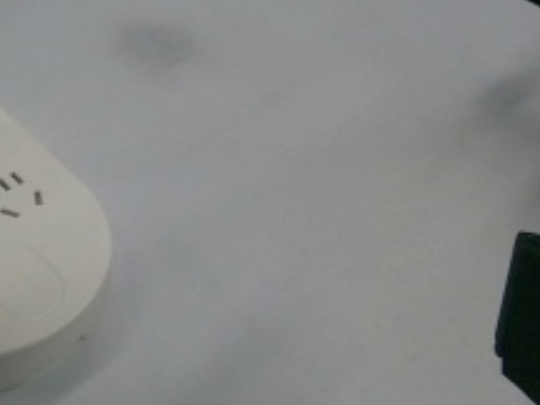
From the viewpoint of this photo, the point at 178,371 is 21.6 centimetres away.
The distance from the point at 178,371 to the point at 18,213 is 9.1 centimetres.
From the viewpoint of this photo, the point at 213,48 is 37.8 centimetres away.
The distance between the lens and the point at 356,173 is 33.2 centimetres.
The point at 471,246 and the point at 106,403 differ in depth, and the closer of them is the point at 106,403.
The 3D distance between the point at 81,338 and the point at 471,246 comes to 21.9 centimetres.
